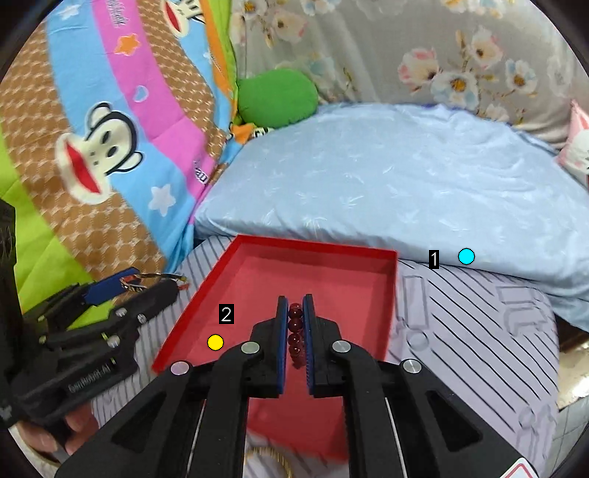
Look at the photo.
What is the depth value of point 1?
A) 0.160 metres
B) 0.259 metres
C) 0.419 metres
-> B
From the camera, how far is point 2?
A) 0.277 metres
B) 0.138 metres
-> A
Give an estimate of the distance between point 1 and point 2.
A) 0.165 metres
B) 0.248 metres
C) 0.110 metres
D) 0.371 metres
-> D
